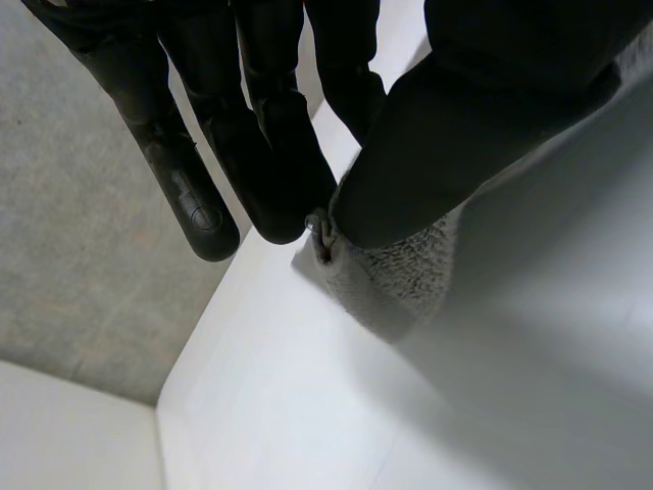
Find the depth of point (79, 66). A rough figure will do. Around 601 millimeters
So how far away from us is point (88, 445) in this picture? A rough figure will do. Around 509 millimeters
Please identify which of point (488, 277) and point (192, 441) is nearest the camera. Point (488, 277)
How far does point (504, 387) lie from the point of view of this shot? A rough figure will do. Around 215 millimeters
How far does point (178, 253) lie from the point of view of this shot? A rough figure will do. Around 694 millimeters
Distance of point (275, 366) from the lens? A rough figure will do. Around 426 millimeters
